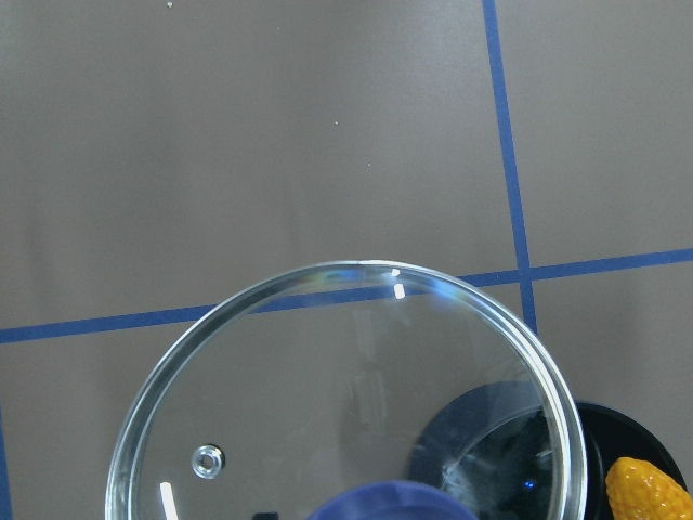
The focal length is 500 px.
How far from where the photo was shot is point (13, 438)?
35.9 cm

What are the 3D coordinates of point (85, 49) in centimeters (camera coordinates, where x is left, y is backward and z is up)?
(19.1, -36.5, 15.5)

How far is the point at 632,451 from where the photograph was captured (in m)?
0.333

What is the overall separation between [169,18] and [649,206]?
398 mm

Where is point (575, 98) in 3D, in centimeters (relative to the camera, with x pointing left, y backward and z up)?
(-18.1, -39.8, 13.0)

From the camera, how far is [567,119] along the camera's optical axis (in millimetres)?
397

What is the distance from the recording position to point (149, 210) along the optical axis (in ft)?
1.209

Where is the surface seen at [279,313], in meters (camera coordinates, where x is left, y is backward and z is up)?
(0.048, -0.361, -0.037)

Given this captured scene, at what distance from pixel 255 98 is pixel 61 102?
0.457ft

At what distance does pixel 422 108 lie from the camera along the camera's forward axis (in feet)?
1.270

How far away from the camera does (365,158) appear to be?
0.383m

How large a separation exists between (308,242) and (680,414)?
0.329 metres

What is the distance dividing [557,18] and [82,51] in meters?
0.363

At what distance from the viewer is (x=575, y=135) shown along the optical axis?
39.7cm

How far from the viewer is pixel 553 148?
0.396m

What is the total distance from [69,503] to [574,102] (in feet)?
1.595

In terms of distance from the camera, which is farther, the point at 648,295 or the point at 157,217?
the point at 648,295

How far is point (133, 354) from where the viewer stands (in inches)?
14.44

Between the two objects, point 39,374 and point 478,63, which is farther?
point 478,63

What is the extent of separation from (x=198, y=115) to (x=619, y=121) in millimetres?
329

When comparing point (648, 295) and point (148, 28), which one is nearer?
point (148, 28)
